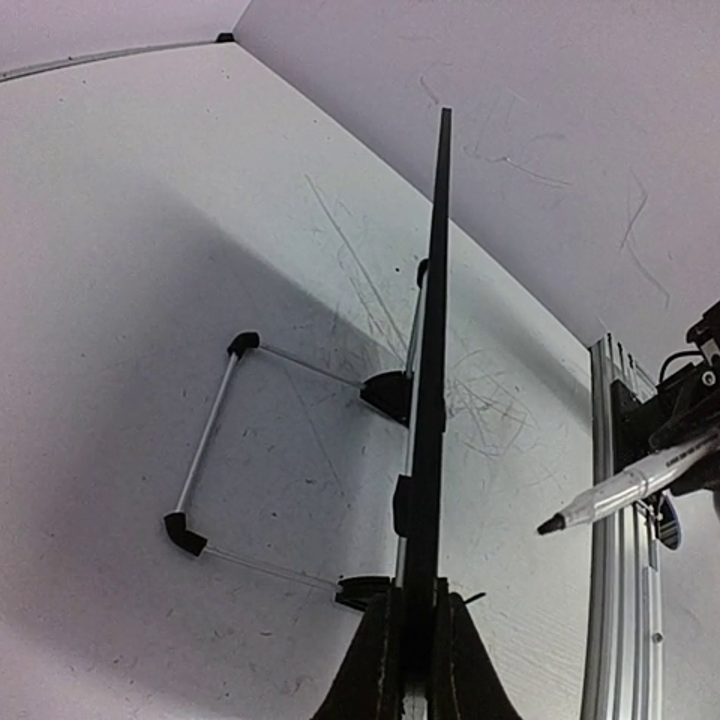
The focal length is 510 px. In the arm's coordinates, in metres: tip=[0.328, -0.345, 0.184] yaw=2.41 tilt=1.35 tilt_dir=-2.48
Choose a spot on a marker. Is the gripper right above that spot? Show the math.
Marker: at (654, 471)
Going straight down, the gripper lands at: (194, 686)
Offset right in the image ≈ 0.052 m
Offset up in the image ≈ 0.035 m
Image right, in the arm's axes = (cos(yaw), sin(yaw)) = (cos(2.41), sin(2.41)) = (-0.744, 0.668)
Image up, in the arm's axes = (-sin(yaw), cos(yaw)) = (-0.668, -0.744)
Move = offset right × image right + offset up × image up = 0.052 × (-0.744, 0.668) + 0.035 × (-0.668, -0.744) = (-0.062, 0.009) m
Target = tip + move = (0.328, -0.345) + (-0.062, 0.009) = (0.266, -0.336) m
Distance to move = √((-0.062)² + 0.009²) = 0.063 m
Lined up (within 0.02 m)? 0.063 ≥ 0.02, so no
